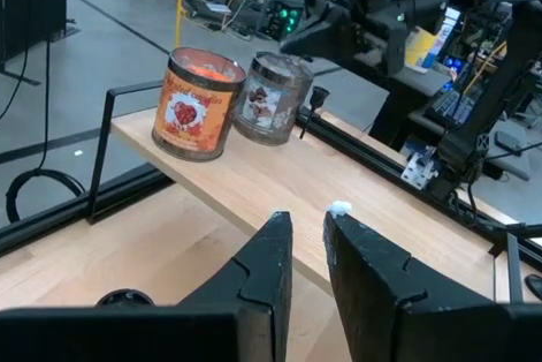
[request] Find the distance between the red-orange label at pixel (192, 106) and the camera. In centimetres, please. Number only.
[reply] 33.9
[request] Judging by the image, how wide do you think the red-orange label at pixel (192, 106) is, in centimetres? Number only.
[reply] 6.2
